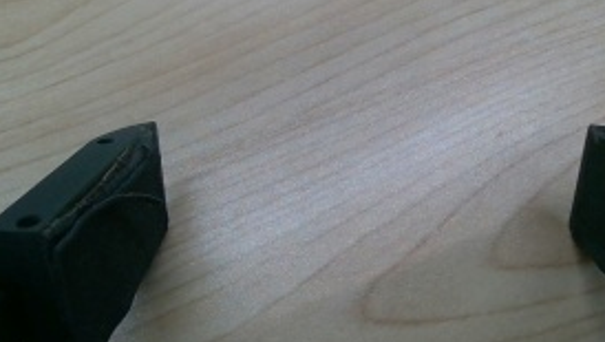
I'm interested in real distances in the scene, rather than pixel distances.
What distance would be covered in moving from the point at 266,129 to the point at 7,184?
58mm

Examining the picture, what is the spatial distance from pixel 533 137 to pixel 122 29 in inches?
4.08

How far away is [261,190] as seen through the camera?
0.10 m

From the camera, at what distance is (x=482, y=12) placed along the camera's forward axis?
0.12 metres

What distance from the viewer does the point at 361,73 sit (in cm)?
11.5

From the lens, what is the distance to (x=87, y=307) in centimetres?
7.0

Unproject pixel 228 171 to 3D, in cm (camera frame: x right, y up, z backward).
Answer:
(-1.6, 0.0, -10.7)

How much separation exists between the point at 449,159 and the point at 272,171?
1.54 inches

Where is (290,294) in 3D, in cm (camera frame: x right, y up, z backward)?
(-0.2, -2.4, -9.6)

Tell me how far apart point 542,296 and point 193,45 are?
9.7 centimetres

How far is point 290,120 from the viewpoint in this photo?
111 millimetres

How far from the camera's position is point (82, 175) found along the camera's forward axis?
0.241ft

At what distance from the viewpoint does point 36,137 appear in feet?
0.36

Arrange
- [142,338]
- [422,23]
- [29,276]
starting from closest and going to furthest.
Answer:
[29,276] → [142,338] → [422,23]

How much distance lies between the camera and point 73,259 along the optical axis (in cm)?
6.6

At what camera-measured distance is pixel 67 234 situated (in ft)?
0.21

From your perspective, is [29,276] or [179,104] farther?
[179,104]

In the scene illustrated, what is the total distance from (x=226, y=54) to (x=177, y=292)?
0.06 meters

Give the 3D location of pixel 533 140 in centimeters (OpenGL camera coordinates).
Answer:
(5.2, 0.7, -10.6)

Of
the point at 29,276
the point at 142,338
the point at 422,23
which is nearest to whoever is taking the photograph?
the point at 29,276

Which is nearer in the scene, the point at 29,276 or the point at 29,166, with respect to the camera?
the point at 29,276

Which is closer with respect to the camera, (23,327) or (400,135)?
(23,327)

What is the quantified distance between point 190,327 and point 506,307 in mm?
61
